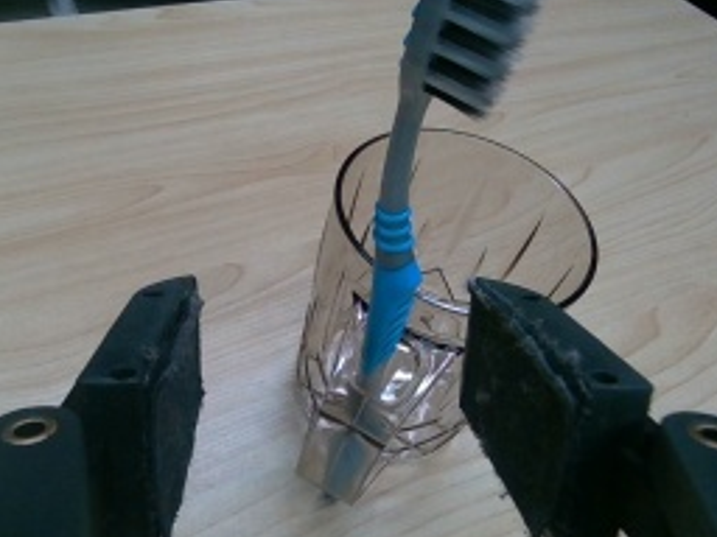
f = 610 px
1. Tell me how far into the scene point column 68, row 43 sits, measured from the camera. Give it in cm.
I'd estimate 36.2 cm.
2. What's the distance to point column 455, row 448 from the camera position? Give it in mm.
About 245 mm from the camera.
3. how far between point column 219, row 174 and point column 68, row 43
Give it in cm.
About 14.8 cm apart.
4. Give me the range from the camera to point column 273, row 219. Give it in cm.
30.4 cm or so.
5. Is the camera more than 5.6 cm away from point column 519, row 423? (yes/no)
yes
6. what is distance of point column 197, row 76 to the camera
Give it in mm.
368 mm.
